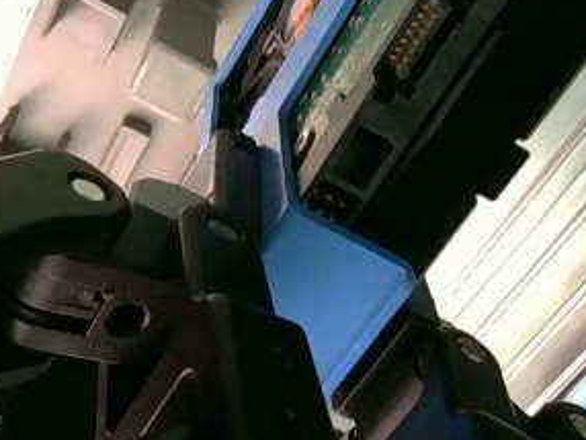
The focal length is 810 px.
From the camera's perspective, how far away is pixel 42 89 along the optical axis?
468 millimetres

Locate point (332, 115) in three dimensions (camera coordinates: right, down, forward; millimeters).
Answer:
(7, -18, 141)

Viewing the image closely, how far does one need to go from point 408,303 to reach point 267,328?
0.161 ft

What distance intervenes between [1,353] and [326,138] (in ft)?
0.212

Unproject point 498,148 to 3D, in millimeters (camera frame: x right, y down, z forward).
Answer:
(32, -11, 130)

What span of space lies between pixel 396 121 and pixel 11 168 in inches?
2.33

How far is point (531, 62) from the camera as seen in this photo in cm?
12.4

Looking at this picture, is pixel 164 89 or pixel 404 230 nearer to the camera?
pixel 404 230

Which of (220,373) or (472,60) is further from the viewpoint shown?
(472,60)

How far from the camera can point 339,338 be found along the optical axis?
0.445 ft

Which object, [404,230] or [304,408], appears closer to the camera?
[304,408]

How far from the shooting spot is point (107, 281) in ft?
0.345

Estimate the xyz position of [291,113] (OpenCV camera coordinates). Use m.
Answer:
(0.000, -0.021, 0.164)

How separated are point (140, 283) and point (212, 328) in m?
0.019

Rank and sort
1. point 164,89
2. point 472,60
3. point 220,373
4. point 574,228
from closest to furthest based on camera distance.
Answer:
point 220,373 < point 472,60 < point 164,89 < point 574,228

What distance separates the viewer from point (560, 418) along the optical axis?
0.403ft

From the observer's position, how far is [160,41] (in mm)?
327

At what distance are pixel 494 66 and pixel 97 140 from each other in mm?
388

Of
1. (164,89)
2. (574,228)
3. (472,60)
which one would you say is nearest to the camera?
(472,60)

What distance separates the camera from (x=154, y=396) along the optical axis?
0.101 meters

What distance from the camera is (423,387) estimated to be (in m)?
0.125

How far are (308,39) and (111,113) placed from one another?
32.4 cm

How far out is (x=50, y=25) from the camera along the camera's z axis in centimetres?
44.2
